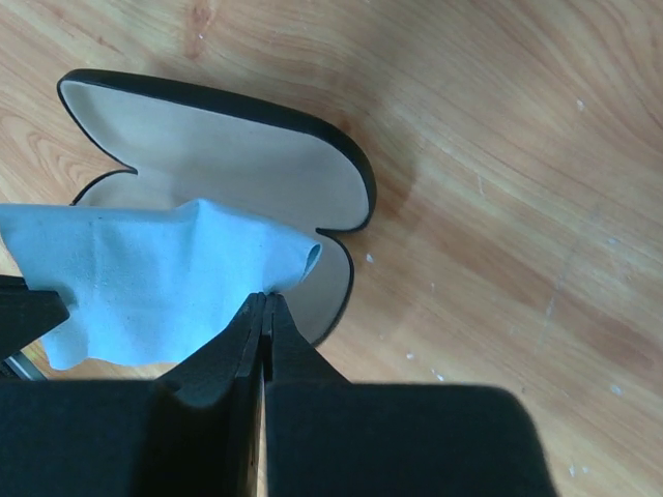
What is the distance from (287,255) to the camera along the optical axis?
142 millimetres

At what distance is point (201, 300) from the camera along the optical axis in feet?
0.51

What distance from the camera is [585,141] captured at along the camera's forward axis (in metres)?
0.16

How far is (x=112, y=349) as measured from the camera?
15.9 centimetres

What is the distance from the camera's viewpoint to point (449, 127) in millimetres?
178

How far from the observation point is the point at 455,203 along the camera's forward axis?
0.18 m

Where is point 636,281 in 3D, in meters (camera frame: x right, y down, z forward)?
(0.106, 0.011, 0.167)

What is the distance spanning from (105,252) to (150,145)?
0.09 m

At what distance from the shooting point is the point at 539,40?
16.1 centimetres

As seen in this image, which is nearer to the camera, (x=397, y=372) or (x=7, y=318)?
(x=7, y=318)

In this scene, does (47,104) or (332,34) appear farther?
(47,104)

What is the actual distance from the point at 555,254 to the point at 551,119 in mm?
49

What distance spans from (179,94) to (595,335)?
0.18 m

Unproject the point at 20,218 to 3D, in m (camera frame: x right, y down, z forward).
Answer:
(-0.100, -0.009, 0.132)

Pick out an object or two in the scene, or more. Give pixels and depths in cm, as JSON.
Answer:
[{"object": "cloth", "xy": [151, 269], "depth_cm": 15.2}]

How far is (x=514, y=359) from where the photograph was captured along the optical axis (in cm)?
18.8

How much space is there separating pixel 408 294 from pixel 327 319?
1.46 inches

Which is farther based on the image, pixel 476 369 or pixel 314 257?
pixel 476 369
